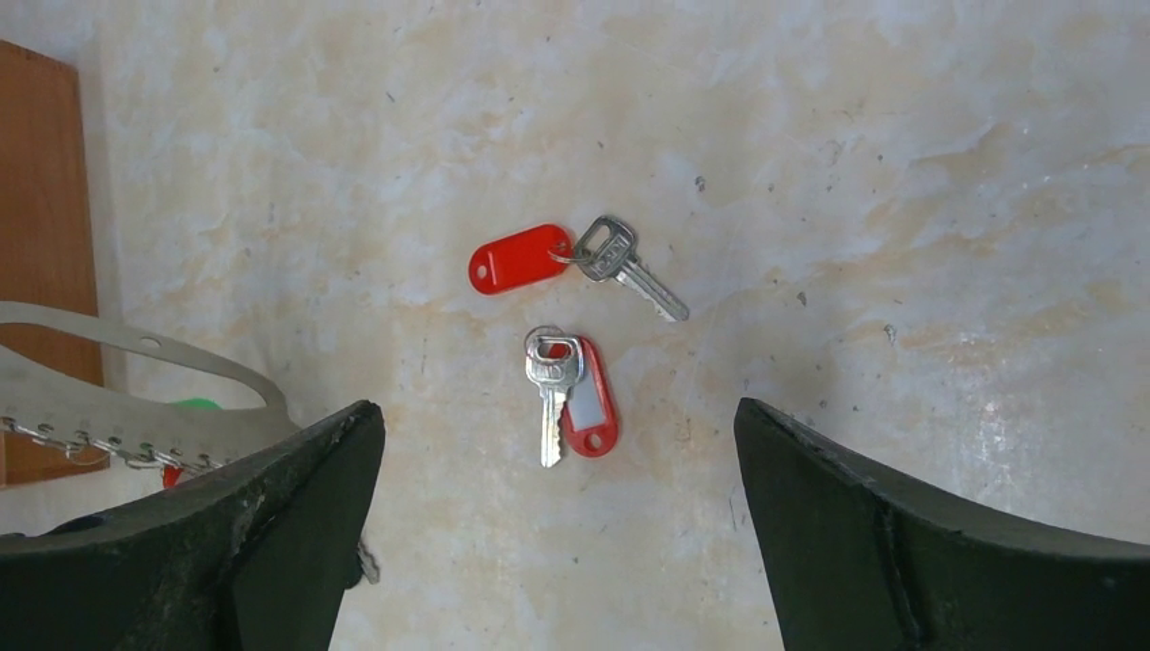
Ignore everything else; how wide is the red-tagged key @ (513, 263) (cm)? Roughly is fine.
2 cm
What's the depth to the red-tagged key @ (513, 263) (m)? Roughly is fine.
0.25 m
